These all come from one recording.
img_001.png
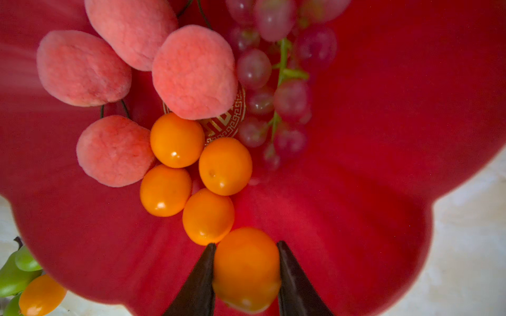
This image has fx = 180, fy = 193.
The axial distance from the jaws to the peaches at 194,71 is 23 millimetres.
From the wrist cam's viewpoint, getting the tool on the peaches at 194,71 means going up.
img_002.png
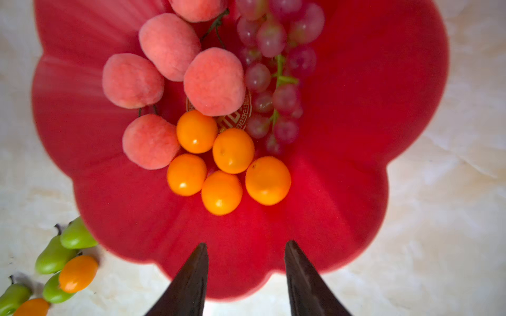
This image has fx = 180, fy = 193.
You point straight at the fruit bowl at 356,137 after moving 64 millimetres right and 48 millimetres up.
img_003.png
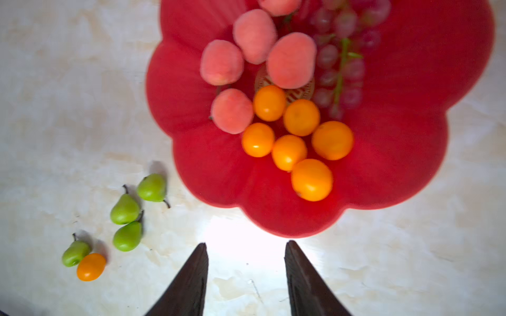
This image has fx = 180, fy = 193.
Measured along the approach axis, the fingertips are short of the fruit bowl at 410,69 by 80 millimetres.
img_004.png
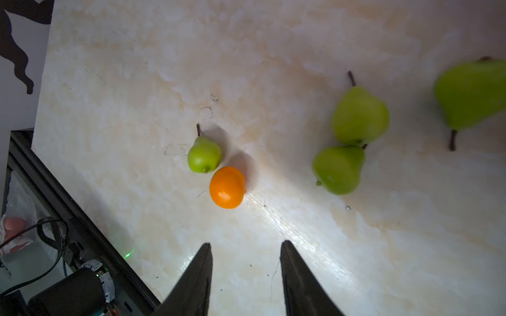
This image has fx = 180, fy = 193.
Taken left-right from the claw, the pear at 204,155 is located 34 millimetres left.
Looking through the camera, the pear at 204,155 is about 149 millimetres away.
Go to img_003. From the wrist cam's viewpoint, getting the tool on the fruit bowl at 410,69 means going up.
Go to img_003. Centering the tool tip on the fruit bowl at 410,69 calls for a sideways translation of 124 millimetres right.
